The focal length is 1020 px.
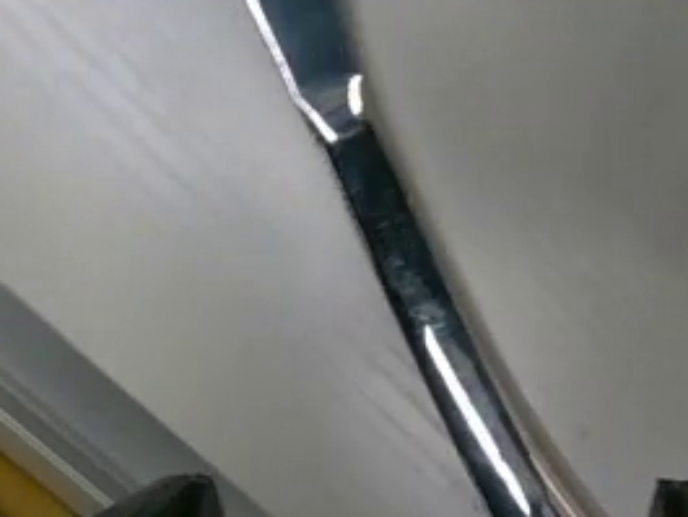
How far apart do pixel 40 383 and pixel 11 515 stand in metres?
0.033

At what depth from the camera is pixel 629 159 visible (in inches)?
6.80

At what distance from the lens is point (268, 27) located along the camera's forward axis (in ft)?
0.572

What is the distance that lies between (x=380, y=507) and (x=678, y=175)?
8.8 centimetres

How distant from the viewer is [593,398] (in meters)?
0.189

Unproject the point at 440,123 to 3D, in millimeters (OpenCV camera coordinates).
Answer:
(17, -23, 176)

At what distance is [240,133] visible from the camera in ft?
0.598

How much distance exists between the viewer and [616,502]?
196 mm

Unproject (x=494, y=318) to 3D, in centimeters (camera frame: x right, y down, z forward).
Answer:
(2.8, 1.1, 18.6)

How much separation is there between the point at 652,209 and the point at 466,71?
4.0 cm

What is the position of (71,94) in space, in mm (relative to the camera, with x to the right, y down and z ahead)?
(-46, -27, 185)

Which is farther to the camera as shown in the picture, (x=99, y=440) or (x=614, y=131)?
(x=99, y=440)

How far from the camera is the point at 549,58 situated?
17.0cm

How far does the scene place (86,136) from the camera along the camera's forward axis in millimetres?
187

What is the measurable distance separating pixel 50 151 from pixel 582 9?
9.5 centimetres

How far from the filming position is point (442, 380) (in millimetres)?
190

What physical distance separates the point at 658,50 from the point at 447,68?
0.035 m

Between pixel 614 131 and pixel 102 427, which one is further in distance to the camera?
pixel 102 427

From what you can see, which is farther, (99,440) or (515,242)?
(99,440)

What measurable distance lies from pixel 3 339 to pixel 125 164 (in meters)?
0.045

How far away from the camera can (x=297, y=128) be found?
180 mm
